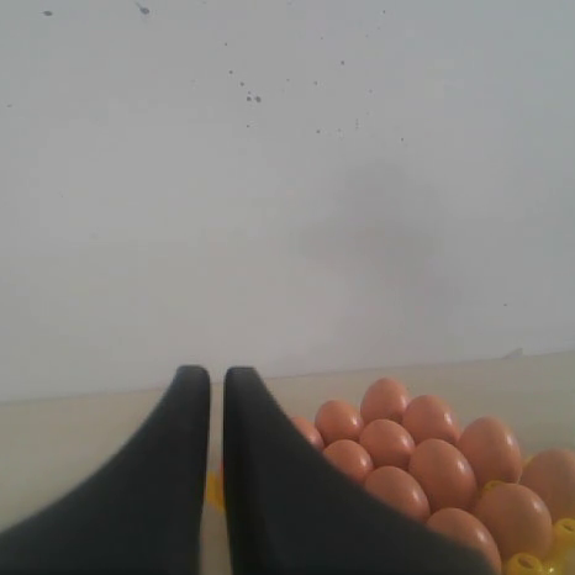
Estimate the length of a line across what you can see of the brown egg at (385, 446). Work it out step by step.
True size ≈ 3.3 cm
Edge pixels: (372, 456), (408, 432)
Apparent size = √((408 - 372)² + (456 - 432)²) = 43 px
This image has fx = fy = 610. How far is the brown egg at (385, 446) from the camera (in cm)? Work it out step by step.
Depth = focal length · true size / apparent size = 610 · 3.3 / 43 = 46.8 cm
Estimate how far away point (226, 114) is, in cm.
62.9
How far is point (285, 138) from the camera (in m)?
0.638
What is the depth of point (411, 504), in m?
0.372
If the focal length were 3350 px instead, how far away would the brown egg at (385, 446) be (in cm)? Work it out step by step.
Depth = focal length · true size / apparent size = 3350 · 3.3 / 43 = 257.1 cm
